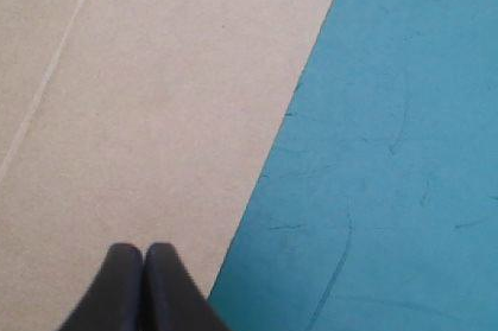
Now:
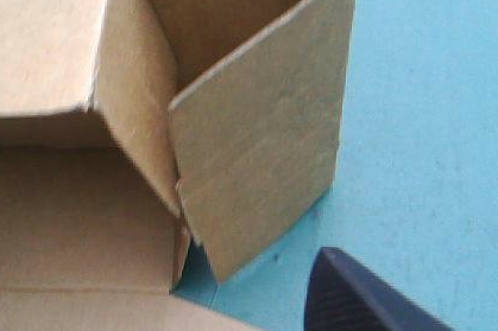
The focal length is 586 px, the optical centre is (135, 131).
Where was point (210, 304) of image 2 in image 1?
out of view
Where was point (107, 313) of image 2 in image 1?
out of view
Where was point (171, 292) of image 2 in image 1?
out of view
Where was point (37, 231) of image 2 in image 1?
out of view
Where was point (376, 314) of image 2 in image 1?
on the gripper
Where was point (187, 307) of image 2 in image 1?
out of view
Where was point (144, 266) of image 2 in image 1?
out of view
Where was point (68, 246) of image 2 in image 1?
out of view
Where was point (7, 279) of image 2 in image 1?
out of view
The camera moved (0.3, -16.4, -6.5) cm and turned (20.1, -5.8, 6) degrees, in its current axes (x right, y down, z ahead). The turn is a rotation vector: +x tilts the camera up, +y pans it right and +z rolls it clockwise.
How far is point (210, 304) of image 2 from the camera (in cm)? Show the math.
In image 1: out of view, so can't triangulate
Estimated depth ≈ 36.7 cm
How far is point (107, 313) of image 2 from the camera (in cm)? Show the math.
In image 1: out of view, so can't triangulate
Estimated depth ≈ 37.8 cm
